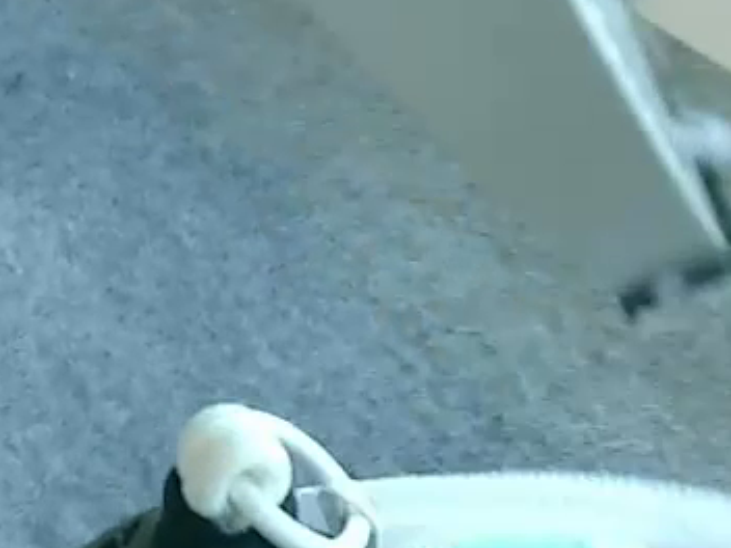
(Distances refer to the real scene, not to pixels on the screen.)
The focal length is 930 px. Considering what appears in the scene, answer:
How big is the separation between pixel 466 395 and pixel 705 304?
127mm

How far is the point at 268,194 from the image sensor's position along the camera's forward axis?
0.434 metres

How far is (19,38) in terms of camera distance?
19.23 inches

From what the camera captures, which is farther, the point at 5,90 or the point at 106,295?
the point at 5,90

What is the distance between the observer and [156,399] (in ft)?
1.134

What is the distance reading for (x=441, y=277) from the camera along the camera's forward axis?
41.4 centimetres

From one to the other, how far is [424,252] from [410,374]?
0.071m

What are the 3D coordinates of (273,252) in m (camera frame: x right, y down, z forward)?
(-0.040, -0.010, 0.408)

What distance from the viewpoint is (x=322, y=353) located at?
37.4 cm

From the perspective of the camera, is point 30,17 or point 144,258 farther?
point 30,17

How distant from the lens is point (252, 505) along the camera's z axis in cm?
10.7

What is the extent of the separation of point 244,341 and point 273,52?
7.96 inches

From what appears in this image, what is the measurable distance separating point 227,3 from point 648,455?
339mm

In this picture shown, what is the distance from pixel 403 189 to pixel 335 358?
0.363 feet

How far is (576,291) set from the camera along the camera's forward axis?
1.379ft

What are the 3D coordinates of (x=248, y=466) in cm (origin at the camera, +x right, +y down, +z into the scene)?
(-1.4, 2.2, 10.7)

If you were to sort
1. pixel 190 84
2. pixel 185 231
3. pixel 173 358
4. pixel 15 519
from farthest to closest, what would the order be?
1. pixel 190 84
2. pixel 185 231
3. pixel 173 358
4. pixel 15 519

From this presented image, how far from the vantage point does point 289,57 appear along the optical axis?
51.2 centimetres

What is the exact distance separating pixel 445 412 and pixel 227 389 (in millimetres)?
85

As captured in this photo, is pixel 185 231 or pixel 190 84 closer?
pixel 185 231

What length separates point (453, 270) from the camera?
41.8cm

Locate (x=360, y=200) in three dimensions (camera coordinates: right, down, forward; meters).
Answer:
(-0.003, -0.034, 0.441)

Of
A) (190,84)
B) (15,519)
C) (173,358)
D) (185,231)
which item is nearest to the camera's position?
(15,519)
